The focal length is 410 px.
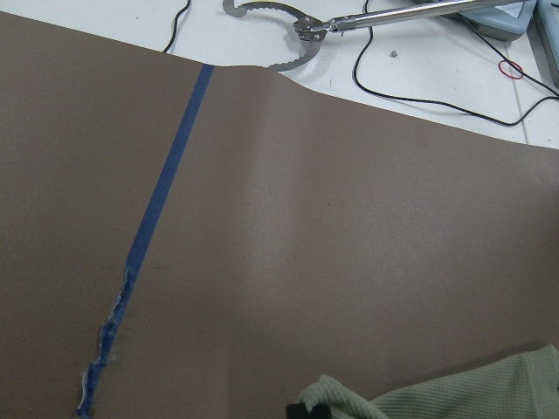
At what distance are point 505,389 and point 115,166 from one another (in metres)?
0.301

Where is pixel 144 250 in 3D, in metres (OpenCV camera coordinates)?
(-0.087, 0.025, 0.262)

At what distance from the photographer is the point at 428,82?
0.581 meters

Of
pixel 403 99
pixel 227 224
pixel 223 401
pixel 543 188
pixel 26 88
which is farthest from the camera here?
pixel 403 99

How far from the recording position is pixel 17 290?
0.235 meters

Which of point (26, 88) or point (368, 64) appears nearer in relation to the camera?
point (26, 88)

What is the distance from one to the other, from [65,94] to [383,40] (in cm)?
47.2

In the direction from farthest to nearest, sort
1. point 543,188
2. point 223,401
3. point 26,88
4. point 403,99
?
point 403,99
point 543,188
point 26,88
point 223,401

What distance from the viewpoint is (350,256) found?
11.33 inches

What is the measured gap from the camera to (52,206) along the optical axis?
0.870ft

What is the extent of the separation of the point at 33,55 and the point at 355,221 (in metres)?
0.290

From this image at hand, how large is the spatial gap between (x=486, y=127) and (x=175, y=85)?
0.427m

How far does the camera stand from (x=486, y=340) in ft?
0.900

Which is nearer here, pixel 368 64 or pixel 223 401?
pixel 223 401

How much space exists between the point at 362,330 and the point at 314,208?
9.3cm

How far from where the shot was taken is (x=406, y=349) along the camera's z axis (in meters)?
0.261

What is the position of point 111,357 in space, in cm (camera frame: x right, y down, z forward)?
(-9.4, 8.1, 22.7)

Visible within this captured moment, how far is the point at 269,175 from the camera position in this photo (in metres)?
0.310

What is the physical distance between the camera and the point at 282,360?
9.57 inches

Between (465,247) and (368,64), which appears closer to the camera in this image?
(465,247)

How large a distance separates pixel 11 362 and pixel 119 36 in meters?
0.417

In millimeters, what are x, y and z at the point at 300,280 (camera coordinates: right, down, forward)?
(14, 46, 271)

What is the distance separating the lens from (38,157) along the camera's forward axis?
281 mm
